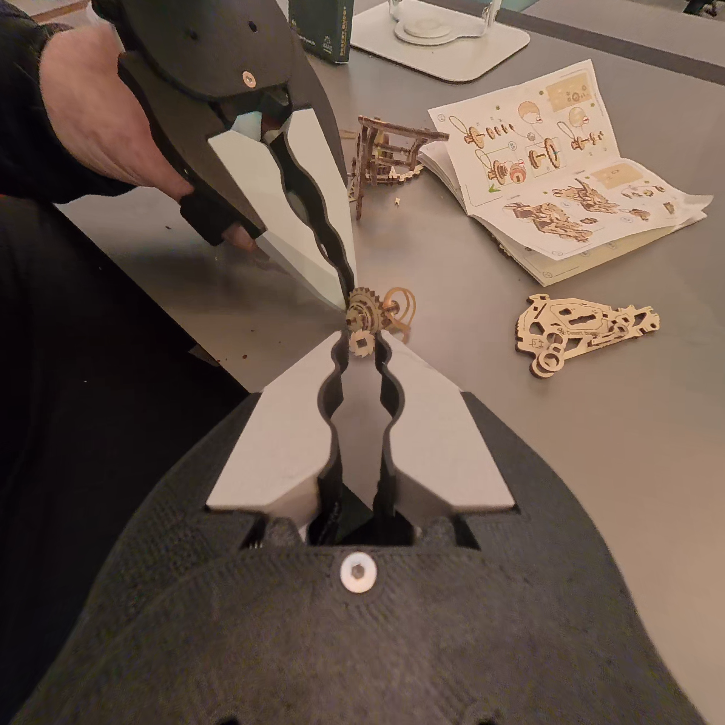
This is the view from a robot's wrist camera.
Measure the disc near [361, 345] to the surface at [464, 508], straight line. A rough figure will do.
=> Just about 10 cm.
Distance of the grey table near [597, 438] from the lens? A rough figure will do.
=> The camera is 17 cm from the grey table near [597, 438].
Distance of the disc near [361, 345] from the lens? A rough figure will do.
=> It's 16 cm away.
